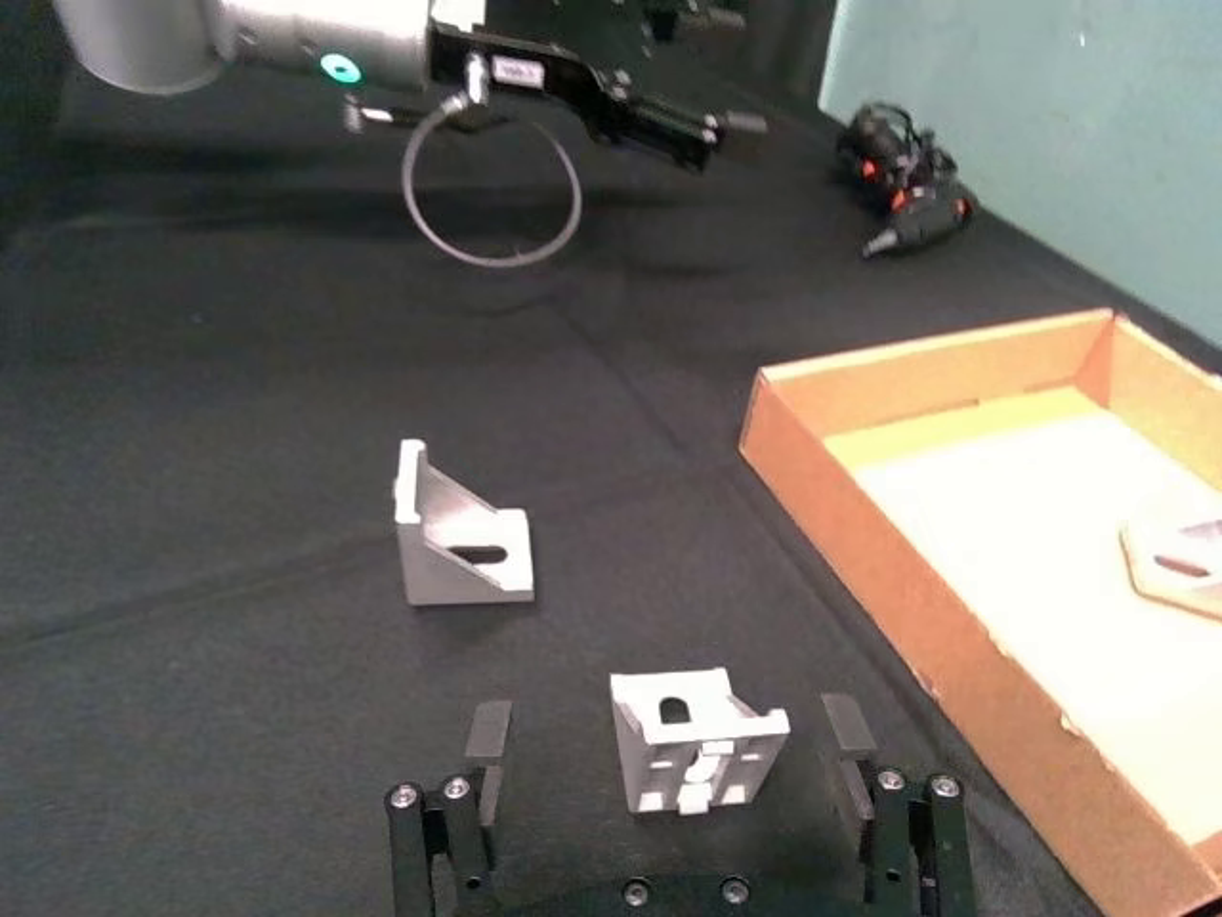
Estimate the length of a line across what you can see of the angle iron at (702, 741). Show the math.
True size ≈ 4.0 cm
Endpoints: (697, 671), (707, 810)
Apparent size = √((707 − 697)² + (810 − 671)²) = 139 px
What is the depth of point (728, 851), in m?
0.191
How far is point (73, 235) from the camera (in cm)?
38.1
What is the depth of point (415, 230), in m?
0.426
